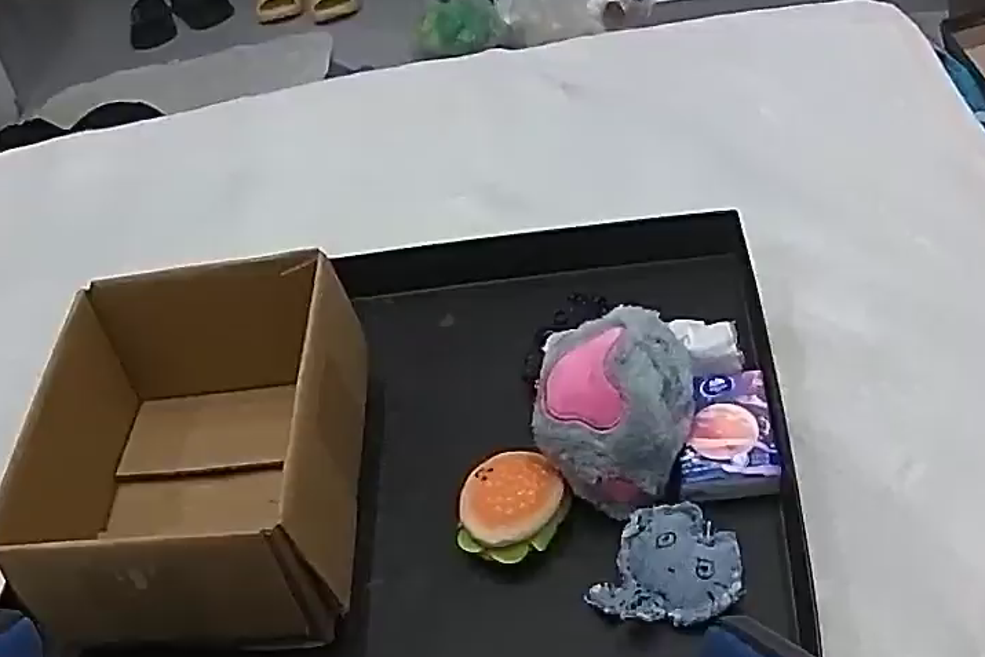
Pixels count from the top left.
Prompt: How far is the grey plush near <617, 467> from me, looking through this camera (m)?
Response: 0.473 m

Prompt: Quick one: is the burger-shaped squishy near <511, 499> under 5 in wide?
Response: Yes

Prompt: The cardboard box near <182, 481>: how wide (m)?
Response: 0.184 m

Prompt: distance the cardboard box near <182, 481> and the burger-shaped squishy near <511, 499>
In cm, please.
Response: 19.9 cm

